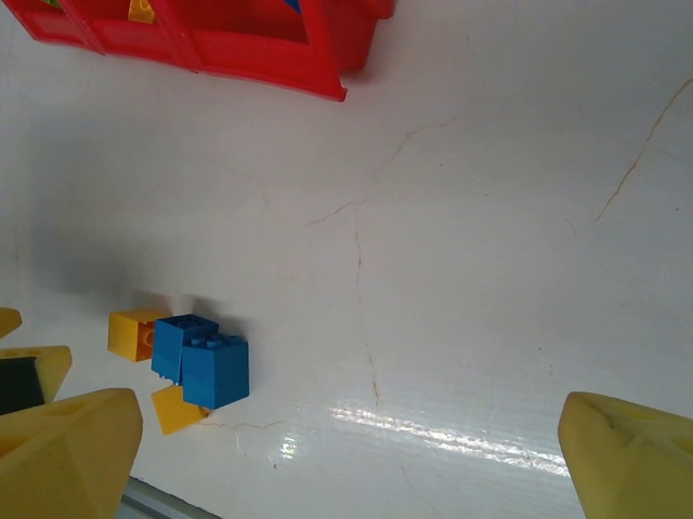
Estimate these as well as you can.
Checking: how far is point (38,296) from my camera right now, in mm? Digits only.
468
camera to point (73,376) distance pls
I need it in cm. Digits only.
43
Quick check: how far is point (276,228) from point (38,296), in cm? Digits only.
35
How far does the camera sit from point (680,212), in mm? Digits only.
171
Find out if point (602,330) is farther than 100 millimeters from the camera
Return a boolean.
True
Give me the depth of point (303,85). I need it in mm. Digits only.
232
